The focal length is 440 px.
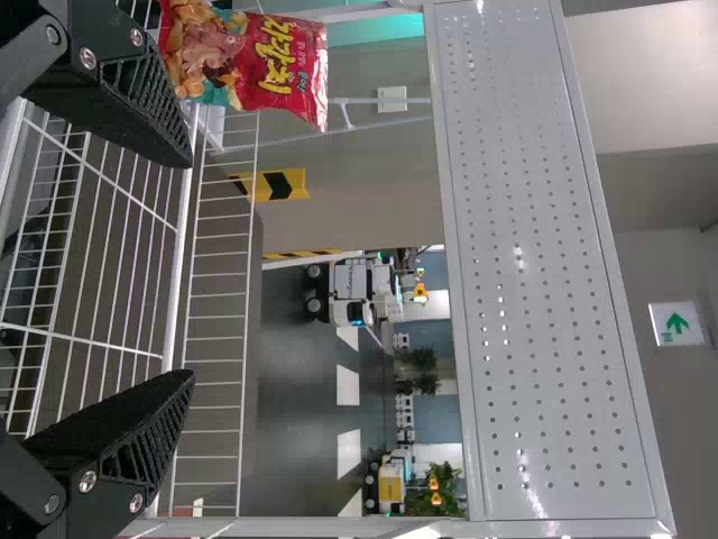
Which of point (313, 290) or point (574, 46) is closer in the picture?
point (574, 46)

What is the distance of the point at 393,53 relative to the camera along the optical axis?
1.895 metres

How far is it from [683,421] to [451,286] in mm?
2335

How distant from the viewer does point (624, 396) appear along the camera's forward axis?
1.503 ft

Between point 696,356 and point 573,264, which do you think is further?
point 696,356

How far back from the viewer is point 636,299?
231.8 cm

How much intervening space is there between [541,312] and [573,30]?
1792 millimetres

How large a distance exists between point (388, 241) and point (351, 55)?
919 millimetres

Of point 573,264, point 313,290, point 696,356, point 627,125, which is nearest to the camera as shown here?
point 573,264

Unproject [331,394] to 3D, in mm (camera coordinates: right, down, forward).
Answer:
(-424, 1670, 5768)

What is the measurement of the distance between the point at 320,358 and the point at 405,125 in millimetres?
4076

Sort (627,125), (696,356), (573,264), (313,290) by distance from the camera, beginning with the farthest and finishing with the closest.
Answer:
(313,290)
(696,356)
(627,125)
(573,264)

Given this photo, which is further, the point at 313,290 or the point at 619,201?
the point at 313,290

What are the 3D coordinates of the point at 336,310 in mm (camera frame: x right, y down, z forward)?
(-299, 466, 4734)

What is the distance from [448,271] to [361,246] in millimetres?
1892

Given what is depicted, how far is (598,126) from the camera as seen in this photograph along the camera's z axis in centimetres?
164.7

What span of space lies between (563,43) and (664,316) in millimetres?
2189

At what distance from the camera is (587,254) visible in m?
0.509

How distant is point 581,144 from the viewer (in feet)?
1.813

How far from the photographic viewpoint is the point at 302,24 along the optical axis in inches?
24.71

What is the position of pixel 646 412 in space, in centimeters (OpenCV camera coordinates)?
(29.1, 15.1, 45.1)

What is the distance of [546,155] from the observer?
1.812 feet

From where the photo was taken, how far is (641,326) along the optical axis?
7.518 feet
